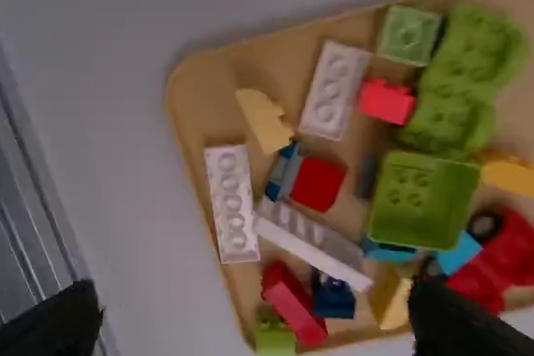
Along the tool axis, the curved yellow block located at x=262, y=113 sits beyond the tool tip by 17 cm.
Along the tool axis, the small green block located at x=275, y=339 sits beyond the tool tip by 14 cm.
Along the tool axis, the tray located at x=274, y=63 sits beyond the tool tip by 21 cm.
You point straight at the small green block located at x=275, y=339 after moving 2 cm to the right and 19 cm down.
The lateral correction needed for the tray located at x=274, y=63 is to the right.
The tool-frame vertical offset from the gripper line to the tray located at x=274, y=63 comes out to 2 cm up.
